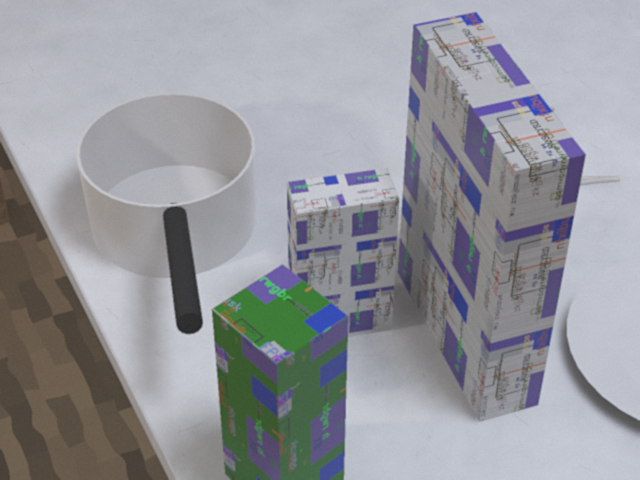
How much more remote from the camera is the pot at (168, 169) than the box at (281, 381) in metres? Format: JSON Answer: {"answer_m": 0.44}
How much distance separates the camera from the point at (232, 159) in metres? Format: JSON Answer: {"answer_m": 1.31}
At what distance from the camera does the point at (45, 240) appear in metres? Format: JSON Answer: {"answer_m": 2.44}
Checking: how far is the pot at (168, 169) from the point at (232, 159) in metres? Format: JSON Answer: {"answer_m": 0.08}
How far is the point at (487, 225) from me, looking through this camera in metres? Format: JSON Answer: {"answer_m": 0.99}
Can you tell how far the point at (32, 418) is from the camera in metres? Format: JSON Answer: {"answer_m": 2.14}
Is the point at (160, 475) at less than 4 metres from the camera? Format: JSON Answer: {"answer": true}
